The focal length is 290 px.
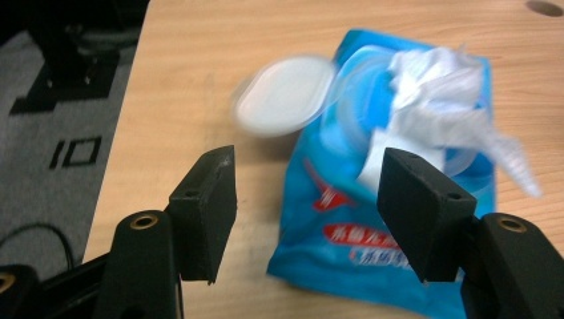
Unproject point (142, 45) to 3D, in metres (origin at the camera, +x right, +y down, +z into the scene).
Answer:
(-0.158, -0.129, 0.325)

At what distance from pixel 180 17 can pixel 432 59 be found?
30.8 centimetres

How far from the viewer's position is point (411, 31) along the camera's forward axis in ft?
1.182

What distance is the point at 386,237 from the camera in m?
0.155

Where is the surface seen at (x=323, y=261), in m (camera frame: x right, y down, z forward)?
(0.023, 0.055, 0.158)

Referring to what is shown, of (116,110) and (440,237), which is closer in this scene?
(440,237)

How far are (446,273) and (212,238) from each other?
6.3 cm

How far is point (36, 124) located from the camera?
1.031 meters

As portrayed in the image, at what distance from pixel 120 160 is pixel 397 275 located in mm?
216

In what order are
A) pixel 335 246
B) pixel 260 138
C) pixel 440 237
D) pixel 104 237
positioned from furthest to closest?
pixel 260 138 → pixel 104 237 → pixel 335 246 → pixel 440 237

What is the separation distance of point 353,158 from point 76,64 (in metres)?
1.329

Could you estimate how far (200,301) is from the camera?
0.171 m

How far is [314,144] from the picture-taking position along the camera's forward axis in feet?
0.547

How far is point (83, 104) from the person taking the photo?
109.7 cm

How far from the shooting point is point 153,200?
210mm

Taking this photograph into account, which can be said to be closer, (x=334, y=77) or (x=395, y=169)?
(x=395, y=169)

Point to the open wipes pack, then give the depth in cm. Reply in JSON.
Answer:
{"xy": [359, 215], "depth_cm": 15.5}

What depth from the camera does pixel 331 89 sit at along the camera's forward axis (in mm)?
187
